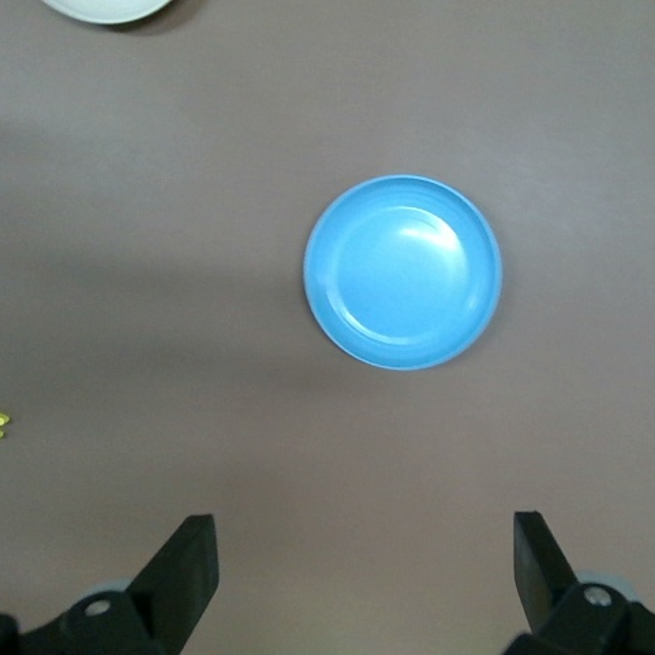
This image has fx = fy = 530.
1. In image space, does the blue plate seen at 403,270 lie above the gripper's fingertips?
yes
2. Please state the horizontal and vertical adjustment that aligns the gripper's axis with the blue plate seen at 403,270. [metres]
right by 0.017, then up by 0.075
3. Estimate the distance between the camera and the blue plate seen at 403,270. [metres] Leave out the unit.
0.551
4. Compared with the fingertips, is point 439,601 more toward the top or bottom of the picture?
bottom
